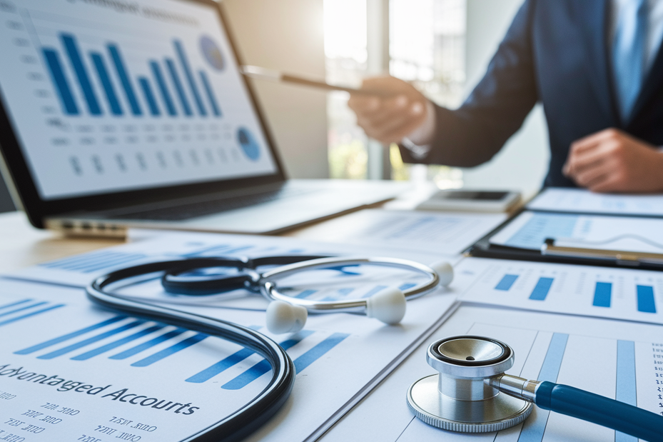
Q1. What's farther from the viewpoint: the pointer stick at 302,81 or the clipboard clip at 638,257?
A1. The pointer stick.

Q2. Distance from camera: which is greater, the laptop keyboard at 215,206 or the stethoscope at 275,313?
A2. The laptop keyboard.

